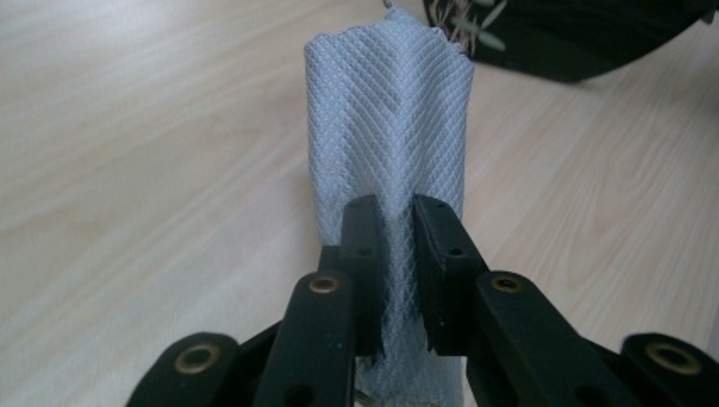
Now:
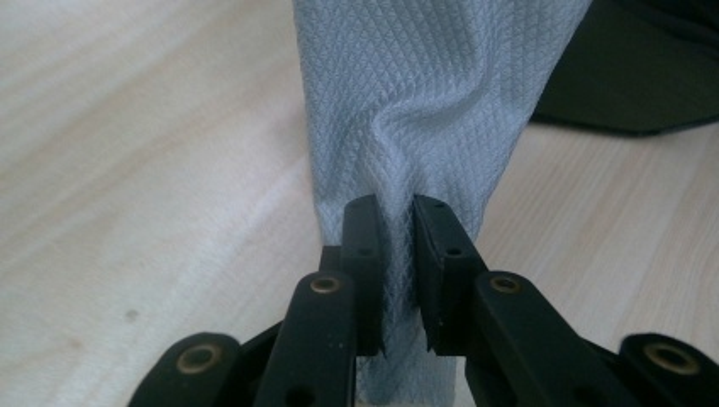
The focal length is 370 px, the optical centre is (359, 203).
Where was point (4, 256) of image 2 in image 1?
[219, 83]
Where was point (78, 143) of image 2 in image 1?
[254, 41]
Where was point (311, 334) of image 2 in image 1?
on the gripper
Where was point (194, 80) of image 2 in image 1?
[313, 22]
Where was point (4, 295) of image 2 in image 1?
[219, 100]
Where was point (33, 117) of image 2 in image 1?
[231, 28]
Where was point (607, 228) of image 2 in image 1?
[551, 122]
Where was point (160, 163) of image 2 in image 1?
[296, 56]
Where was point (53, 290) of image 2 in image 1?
[243, 101]
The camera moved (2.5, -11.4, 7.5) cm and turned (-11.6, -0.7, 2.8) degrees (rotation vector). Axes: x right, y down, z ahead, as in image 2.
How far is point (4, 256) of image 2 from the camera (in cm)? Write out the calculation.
Same point in image 1: (219, 83)
Lens distortion: small
With the camera's turn undone = (219, 83) rotated by (11.6, 0.7, -2.8) degrees = (204, 2)
Disparity in y = 2 - 256 = -254 px
Pixels from centre = 2 - 203 = -201 px
Depth = (focal length · move down - pixels from centre · move ahead) / disparity = (370 · (-11.4) - (-201) · 7.5) / (-254) = (-4218 - (-1507.5)) / (-254) = -2710.5 / (-254) = 10.7 cm
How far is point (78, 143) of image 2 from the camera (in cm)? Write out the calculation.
Same point in image 1: (254, 41)
Lens distortion: small
With the camera's turn undone = (254, 41) rotated by (11.6, 0.7, -2.8) degrees = (236, -51)
Disparity in y = -51 - 143 = -194 px
Pixels from centre = -51 - 203 = -254 px
Depth = (focal length · move down - pixels from centre · move ahead) / disparity = (370 · (-11.4) - (-254) · 7.5) / (-194) = (-4218 - (-1905)) / (-194) = -2313 / (-194) = 11.9 cm
